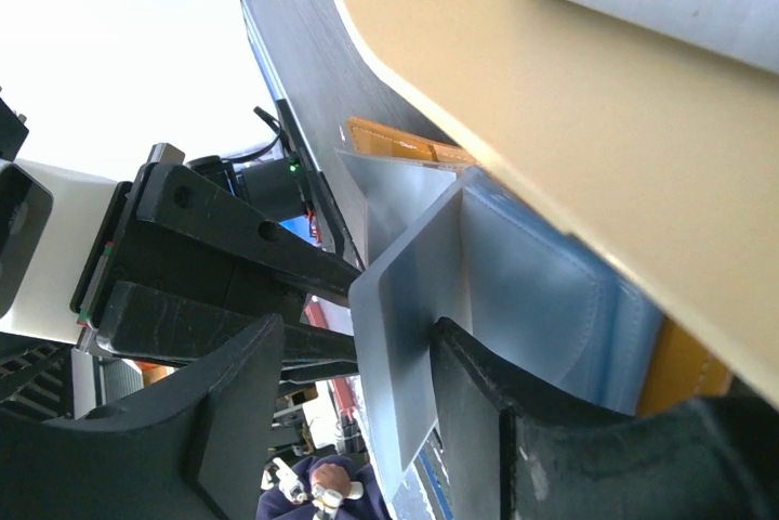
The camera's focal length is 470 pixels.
<question>If the whitish credit card at 413,314 were knocked directly away from the bluish sleeves at 549,303, would it slide toward the right or left edge of the picture? Answer in JSON.</question>
<answer>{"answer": "left"}</answer>
<question>If this image were mirrored left-to-right, would the bluish sleeves at 549,303 then be to the right or left of the whitish credit card at 413,314? Answer in JSON.</question>
<answer>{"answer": "left"}</answer>
